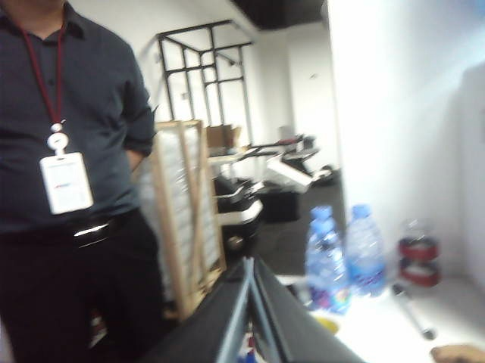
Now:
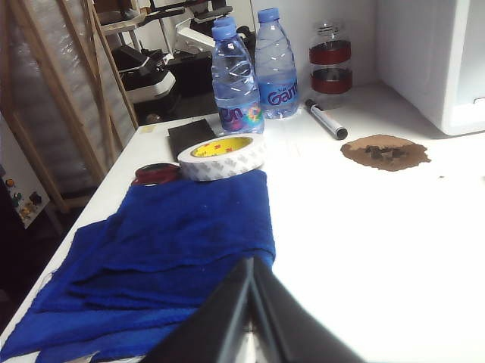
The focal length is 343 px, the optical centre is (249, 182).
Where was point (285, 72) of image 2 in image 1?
[373, 258]
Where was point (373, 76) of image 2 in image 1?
[462, 269]
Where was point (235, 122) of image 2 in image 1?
[323, 301]
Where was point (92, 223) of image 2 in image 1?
out of view
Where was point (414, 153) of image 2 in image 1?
out of view
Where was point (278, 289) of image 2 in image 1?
on the gripper
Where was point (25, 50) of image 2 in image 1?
[148, 178]
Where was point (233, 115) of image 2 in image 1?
[321, 295]
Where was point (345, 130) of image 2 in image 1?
[434, 332]
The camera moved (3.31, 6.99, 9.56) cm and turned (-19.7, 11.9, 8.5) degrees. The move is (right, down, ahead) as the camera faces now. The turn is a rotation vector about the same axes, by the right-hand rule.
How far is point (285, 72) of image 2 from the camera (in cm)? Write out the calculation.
Match in image 1: (373, 258)
Lens distortion: small
Corrected for the turn = (373, 258) rotated by (19.7, -11.9, -8.5) degrees = (297, 125)
Parallax in y = 125 - 72 = 53 px
Pixels from centre = 125 - 182 = -57 px
Depth = (focal length × move down - pixels from centre × move ahead) / parallax = (343 × 6.99 - (-57) × 9.56) / 53 = (2397.57 - (-544.92)) / 53 = 2942.49 / 53 = 55.5 cm
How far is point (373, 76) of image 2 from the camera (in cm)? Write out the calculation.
Match in image 1: (462, 269)
Lens distortion: small
Corrected for the turn = (462, 269) rotated by (19.7, -11.9, -8.5) degrees = (372, 123)
Parallax in y = 123 - 76 = 47 px
Pixels from centre = 123 - 182 = -59 px
Depth = (focal length × move down - pixels from centre × move ahead) / parallax = (343 × 6.99 - (-59) × 9.56) / 47 = (2397.57 - (-564.04)) / 47 = 2961.61 / 47 = 63.0 cm
